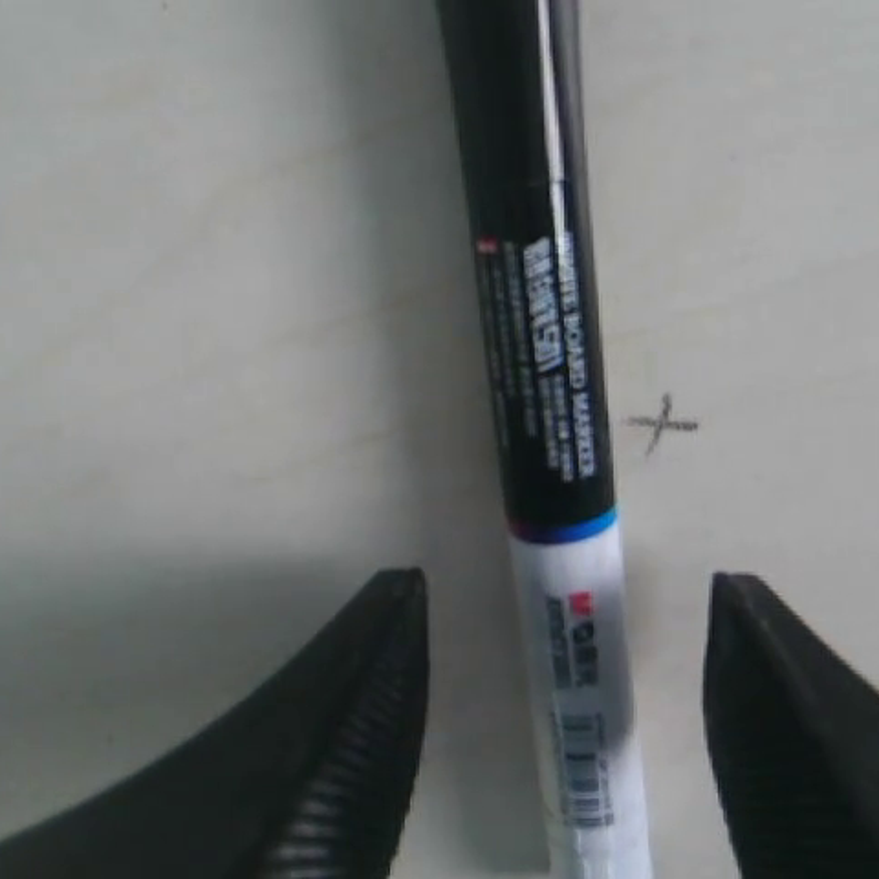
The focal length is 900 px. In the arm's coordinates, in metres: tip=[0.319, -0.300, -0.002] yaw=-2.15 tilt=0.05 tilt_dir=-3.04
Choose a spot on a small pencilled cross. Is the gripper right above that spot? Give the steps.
Small pencilled cross: at (665, 425)
Spot straight below the gripper: (578, 639)
Offset right in the picture ~ 0.012 m
Offset up in the picture ~ 0.023 m
Picture right, in the arm's axes = (cos(yaw), sin(yaw)) = (cos(-2.15), sin(-2.15)) = (-0.547, -0.837)
Picture up, in the arm's axes = (-sin(yaw), cos(yaw)) = (0.837, -0.547)
Move = offset right * picture right + offset up * picture up = 0.012 * (-0.547, -0.837) + 0.023 * (0.837, -0.547) = (0.013, -0.023) m
Target = tip + move = (0.319, -0.300) + (0.013, -0.023) = (0.332, -0.323) m
Length of the move = sqrt(0.013**2 + (-0.023)**2) = 0.026 m
Lined up (within 0.02 m)? 0.026 >= 0.02, so no
